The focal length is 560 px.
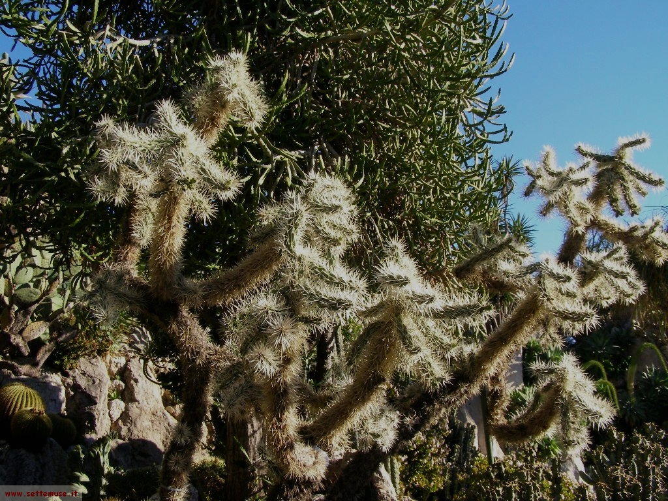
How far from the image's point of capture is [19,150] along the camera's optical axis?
389cm

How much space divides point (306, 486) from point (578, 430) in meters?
1.79

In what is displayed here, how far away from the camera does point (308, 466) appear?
3494 millimetres

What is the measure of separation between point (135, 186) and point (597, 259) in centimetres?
306

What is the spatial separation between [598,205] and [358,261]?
7.41ft

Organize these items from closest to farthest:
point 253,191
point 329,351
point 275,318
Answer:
point 275,318 < point 253,191 < point 329,351

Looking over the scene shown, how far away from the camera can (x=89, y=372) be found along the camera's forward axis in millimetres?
9523

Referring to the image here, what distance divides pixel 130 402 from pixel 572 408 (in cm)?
824

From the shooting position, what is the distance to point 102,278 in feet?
10.5

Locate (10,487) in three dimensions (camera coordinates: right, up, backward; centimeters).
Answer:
(-332, -243, -570)

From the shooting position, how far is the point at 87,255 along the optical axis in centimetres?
456

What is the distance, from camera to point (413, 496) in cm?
725

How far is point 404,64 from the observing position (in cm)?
444

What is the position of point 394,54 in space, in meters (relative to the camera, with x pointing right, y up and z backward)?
(0.48, 1.53, -4.34)

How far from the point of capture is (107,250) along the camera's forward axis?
16.2 ft

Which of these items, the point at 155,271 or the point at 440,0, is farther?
the point at 440,0

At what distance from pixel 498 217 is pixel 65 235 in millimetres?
3865

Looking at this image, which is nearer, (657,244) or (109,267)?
(109,267)

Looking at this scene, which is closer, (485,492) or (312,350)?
(485,492)

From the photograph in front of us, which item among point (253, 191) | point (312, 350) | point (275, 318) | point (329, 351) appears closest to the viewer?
point (275, 318)

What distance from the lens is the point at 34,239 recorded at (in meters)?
4.67

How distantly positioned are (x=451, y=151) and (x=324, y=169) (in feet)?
3.52

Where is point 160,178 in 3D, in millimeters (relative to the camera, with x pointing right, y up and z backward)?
(-967, 401, -3090)
